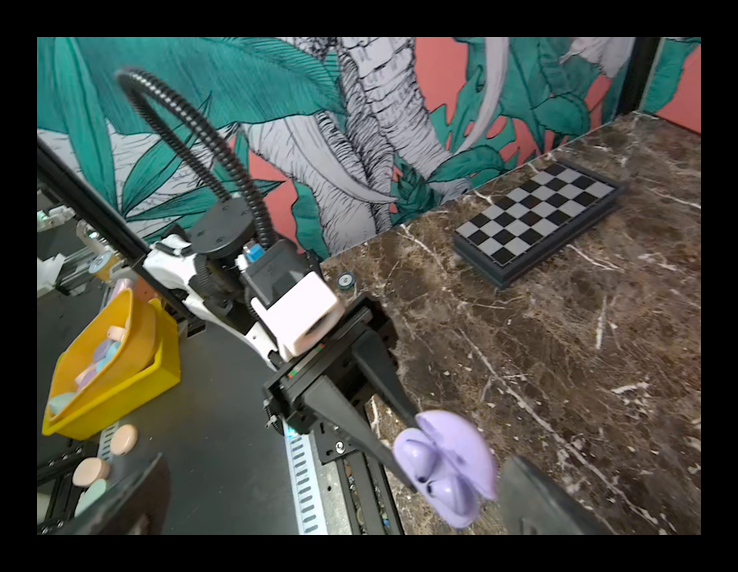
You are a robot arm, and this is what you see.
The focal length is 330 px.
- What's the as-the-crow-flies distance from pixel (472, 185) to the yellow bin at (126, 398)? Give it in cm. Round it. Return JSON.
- {"answer_cm": 82}
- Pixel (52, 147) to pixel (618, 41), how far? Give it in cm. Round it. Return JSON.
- {"answer_cm": 100}
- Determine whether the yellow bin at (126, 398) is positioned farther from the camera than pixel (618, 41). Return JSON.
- {"answer": false}
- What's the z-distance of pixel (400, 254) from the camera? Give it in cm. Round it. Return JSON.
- {"answer_cm": 67}
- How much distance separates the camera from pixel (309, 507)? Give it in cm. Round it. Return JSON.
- {"answer_cm": 45}
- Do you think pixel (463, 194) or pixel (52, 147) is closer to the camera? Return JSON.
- {"answer": "pixel (52, 147)"}
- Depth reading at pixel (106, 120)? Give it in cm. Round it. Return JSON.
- {"answer_cm": 46}
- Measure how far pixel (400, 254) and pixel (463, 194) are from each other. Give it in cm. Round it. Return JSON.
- {"answer_cm": 19}
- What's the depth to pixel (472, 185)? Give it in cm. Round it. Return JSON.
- {"answer_cm": 78}
